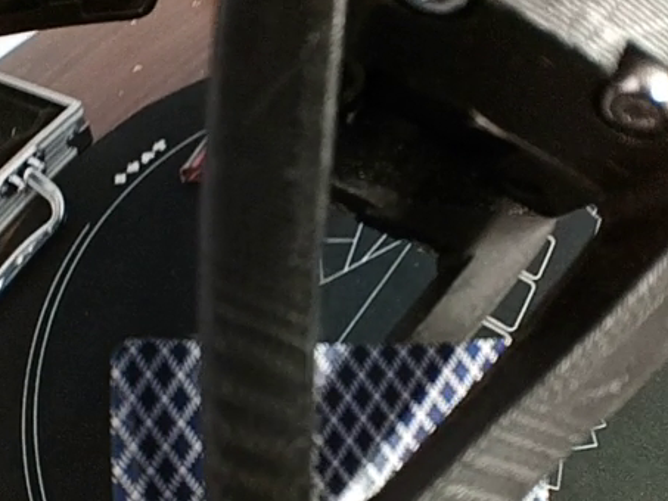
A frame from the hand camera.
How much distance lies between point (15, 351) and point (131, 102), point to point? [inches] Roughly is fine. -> Looks like 7 in.
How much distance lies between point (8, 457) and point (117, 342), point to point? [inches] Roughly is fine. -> Looks like 3 in.
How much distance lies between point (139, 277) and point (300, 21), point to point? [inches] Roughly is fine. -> Looks like 9 in.
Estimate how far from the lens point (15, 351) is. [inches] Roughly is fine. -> Close to 8 in.
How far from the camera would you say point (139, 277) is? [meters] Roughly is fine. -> About 0.23 m.
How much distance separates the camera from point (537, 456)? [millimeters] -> Close to 41 mm.
